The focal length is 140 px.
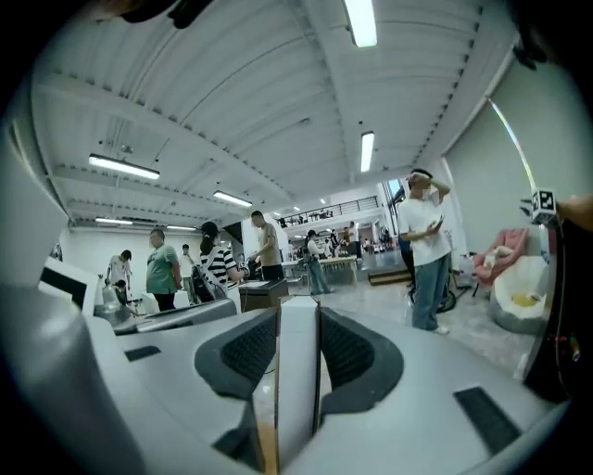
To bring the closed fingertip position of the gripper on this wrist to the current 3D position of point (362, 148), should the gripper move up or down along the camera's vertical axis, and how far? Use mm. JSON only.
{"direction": "up", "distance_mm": 1490}

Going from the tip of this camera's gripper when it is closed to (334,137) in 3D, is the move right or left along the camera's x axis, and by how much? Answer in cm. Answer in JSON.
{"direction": "right", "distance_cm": 62.8}

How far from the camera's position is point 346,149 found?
230.1 centimetres

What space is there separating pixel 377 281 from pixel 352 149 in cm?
295.7

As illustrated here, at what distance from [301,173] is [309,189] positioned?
101.6cm

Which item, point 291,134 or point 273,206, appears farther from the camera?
point 273,206

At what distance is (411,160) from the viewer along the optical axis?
8.819 feet

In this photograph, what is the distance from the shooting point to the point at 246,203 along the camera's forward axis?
348.7 cm

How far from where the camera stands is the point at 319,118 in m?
1.61

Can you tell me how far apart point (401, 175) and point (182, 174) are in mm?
5202

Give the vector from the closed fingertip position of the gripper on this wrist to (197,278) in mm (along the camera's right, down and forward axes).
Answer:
(-893, 316, 979)

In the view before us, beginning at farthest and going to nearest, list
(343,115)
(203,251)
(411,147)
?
(411,147) → (343,115) → (203,251)

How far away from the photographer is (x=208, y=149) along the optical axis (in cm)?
170.1

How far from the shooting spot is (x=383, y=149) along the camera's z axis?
237.7 cm

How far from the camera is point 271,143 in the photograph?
2.00 m

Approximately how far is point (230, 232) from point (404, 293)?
5443 mm

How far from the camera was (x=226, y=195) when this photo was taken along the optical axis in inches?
112.93

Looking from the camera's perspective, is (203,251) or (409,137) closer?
(203,251)

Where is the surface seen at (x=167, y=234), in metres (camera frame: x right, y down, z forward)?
(-4.587, -0.133, 3.886)

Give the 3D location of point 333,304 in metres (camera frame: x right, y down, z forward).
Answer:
(0.664, 1.238, 2.411)

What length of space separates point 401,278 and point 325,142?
3328mm

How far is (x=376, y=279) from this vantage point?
3.12m

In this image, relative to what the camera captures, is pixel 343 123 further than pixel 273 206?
No

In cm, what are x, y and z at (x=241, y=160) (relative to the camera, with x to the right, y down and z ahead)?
(-102.2, -142.7, 226.8)

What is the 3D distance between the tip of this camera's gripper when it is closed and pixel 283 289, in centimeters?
170.8

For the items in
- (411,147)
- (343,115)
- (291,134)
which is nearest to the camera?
(343,115)

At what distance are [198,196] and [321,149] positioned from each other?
3.18 meters
